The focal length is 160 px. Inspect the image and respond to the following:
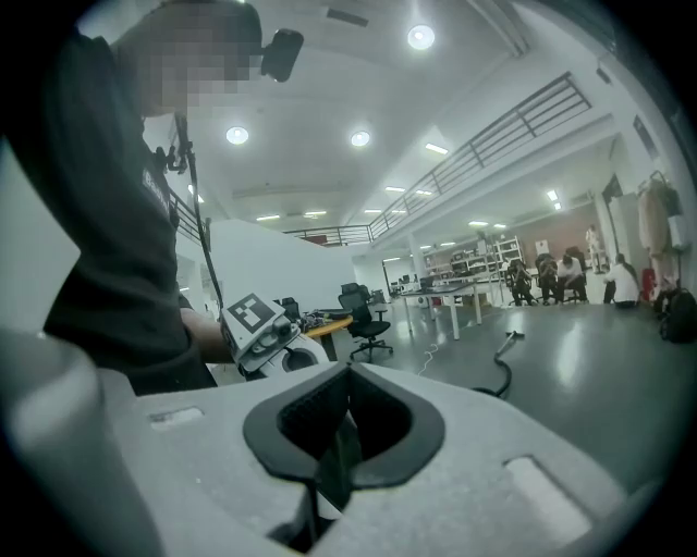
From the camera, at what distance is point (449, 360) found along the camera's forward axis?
64.62 inches

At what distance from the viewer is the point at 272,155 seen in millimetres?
3990

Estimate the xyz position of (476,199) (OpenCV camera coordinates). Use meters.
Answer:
(2.631, -1.672, 2.752)

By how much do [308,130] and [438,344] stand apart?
18.455 feet

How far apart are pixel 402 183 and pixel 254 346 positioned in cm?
815.7

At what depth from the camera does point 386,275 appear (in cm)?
714.4

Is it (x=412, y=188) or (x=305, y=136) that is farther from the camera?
(x=412, y=188)

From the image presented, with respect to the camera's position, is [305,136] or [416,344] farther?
[305,136]

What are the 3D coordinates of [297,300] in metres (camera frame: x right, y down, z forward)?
(-1.311, 0.535, 3.971)

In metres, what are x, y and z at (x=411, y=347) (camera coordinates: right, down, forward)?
(0.906, 1.023, 2.283)

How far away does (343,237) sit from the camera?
636.9 cm

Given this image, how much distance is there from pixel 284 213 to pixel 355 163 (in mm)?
4345

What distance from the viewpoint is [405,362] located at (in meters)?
1.904

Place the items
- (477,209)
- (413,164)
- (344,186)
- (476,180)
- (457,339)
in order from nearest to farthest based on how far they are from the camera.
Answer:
1. (457,339)
2. (476,180)
3. (477,209)
4. (413,164)
5. (344,186)

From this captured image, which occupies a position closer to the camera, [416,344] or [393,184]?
[416,344]

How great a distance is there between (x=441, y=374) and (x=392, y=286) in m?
5.766

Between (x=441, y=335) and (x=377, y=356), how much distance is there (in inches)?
43.34

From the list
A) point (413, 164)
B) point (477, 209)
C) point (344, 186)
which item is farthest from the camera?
point (344, 186)

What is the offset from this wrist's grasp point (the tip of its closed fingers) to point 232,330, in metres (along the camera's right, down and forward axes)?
(-0.150, 0.015, 0.080)

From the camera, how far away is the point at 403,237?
508.6cm

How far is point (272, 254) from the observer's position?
3946 mm

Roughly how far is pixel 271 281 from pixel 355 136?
4198 mm

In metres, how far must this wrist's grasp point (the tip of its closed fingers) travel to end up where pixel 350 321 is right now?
1.742

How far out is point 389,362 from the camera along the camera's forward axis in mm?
1998

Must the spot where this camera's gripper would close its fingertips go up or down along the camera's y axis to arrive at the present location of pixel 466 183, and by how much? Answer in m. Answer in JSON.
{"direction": "up", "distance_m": 2.043}

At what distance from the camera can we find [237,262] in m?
3.582

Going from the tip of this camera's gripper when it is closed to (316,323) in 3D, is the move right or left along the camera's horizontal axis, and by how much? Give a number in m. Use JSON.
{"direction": "left", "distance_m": 0.360}
